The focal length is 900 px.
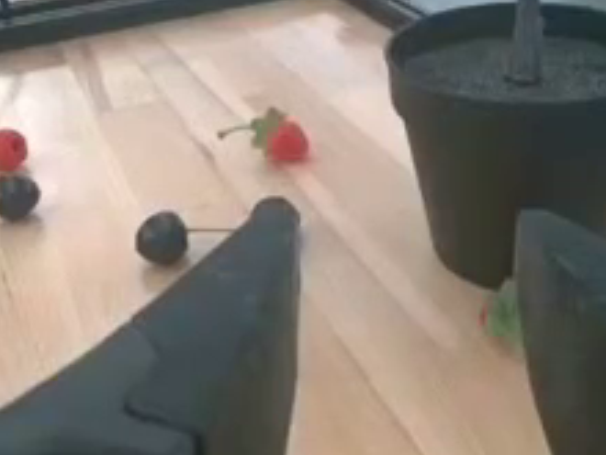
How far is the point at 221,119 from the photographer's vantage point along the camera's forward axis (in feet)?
1.894

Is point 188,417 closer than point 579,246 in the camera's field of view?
Yes

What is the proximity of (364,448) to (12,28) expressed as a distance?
21.20 inches

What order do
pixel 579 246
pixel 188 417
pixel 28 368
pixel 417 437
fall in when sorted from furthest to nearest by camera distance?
pixel 28 368 > pixel 417 437 > pixel 579 246 > pixel 188 417

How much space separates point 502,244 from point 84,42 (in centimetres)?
47.0

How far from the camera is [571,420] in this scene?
0.291ft

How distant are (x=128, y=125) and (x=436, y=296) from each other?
0.270m

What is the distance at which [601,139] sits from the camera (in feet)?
1.113

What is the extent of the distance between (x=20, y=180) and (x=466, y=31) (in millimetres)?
249

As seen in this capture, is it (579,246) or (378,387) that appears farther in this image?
(378,387)

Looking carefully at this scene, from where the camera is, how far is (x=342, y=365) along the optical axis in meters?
0.367

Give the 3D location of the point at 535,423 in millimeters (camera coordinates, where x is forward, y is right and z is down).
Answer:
(332, 85, 70)

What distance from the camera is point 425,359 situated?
366 millimetres

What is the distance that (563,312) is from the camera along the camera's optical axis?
0.089 metres

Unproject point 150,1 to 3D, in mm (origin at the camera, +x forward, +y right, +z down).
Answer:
(766, -133, -198)

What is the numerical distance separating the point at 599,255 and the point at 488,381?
0.270 meters

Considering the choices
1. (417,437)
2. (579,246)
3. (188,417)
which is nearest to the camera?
(188,417)

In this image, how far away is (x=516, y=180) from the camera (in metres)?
0.354

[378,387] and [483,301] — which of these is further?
[483,301]

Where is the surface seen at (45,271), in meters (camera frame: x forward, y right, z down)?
(0.443, -0.125, 0.020)

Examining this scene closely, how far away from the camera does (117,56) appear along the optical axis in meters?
0.695

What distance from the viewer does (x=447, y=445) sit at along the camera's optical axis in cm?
32.6
